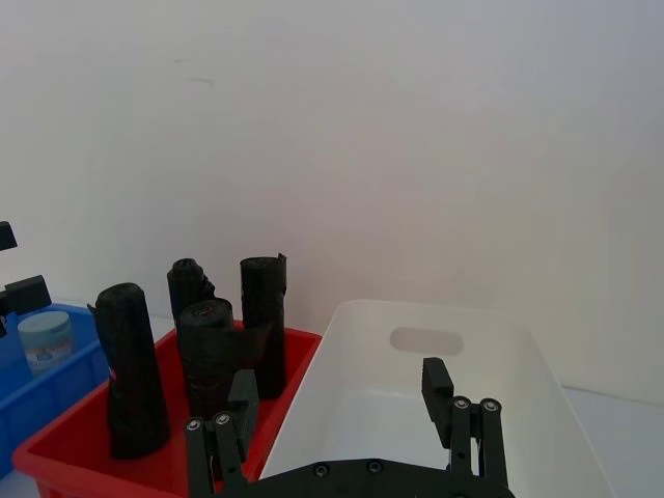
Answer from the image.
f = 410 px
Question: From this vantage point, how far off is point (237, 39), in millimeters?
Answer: 481 mm.

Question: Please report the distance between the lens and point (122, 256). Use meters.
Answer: 0.639 m.

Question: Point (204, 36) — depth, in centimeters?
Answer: 49.1 cm.

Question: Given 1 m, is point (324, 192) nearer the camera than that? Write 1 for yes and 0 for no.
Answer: 1

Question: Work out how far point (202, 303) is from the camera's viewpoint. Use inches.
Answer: 13.5 in.

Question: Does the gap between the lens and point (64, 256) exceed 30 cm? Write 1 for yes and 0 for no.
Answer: 1

